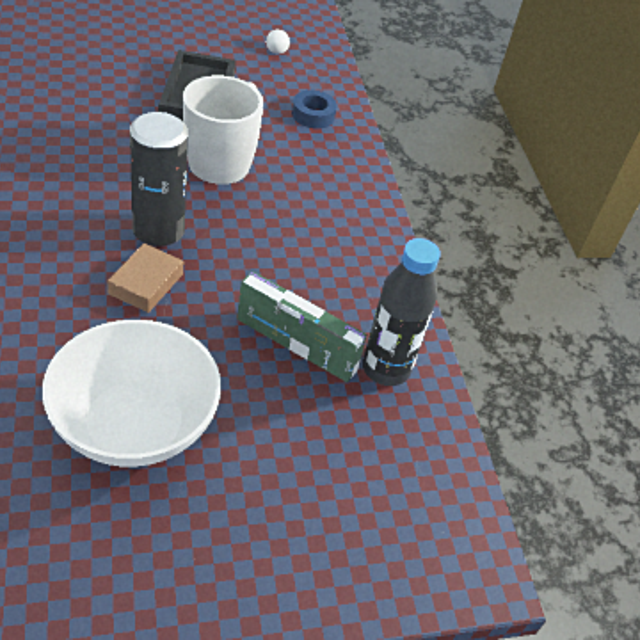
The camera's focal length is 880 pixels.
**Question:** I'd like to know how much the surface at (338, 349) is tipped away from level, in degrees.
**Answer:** 89°

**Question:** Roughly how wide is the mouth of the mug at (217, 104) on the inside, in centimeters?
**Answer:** 7.6cm

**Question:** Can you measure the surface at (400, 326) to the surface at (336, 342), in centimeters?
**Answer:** 6.5cm

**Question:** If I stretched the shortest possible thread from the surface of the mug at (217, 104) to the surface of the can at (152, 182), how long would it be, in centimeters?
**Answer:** 6.4cm

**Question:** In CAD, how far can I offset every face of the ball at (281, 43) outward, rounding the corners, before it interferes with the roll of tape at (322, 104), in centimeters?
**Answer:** 9.9cm

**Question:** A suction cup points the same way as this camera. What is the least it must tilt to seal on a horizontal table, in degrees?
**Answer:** 42°

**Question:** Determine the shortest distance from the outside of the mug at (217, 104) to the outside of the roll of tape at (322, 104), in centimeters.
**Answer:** 6.7cm

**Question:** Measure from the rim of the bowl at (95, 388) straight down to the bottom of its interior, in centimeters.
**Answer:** 4.8cm

